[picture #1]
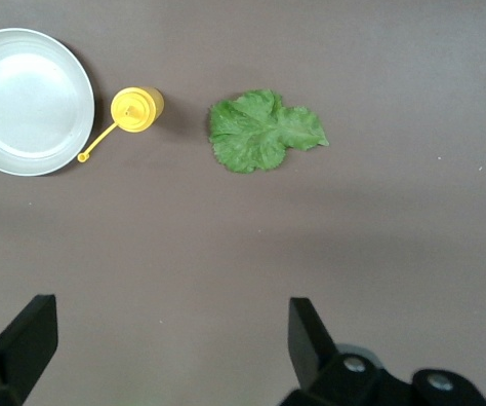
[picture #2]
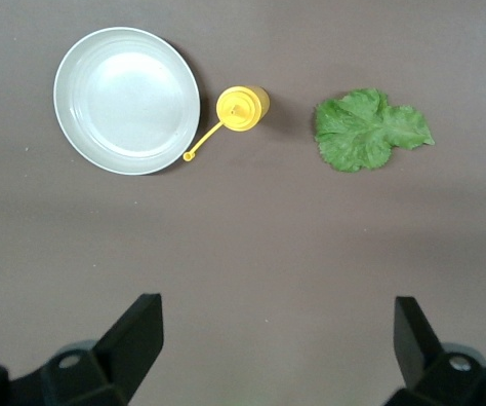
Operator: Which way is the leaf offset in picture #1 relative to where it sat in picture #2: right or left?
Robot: left
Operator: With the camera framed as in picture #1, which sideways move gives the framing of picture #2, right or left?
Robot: left
